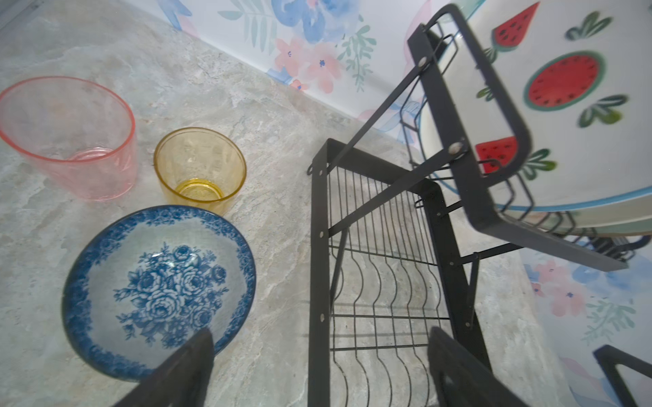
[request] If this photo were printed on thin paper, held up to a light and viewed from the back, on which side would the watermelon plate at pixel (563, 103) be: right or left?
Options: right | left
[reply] left
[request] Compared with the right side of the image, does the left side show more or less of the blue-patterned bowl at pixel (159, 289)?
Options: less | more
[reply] more
